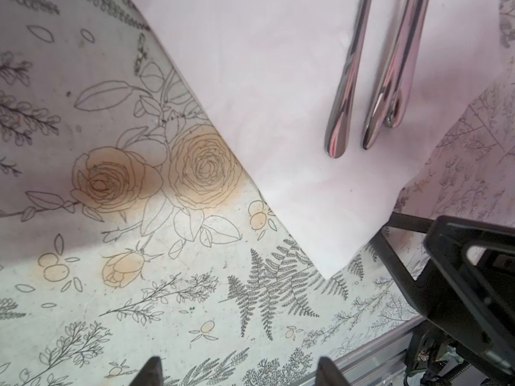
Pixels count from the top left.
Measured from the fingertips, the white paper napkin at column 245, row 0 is 12.8 cm away.
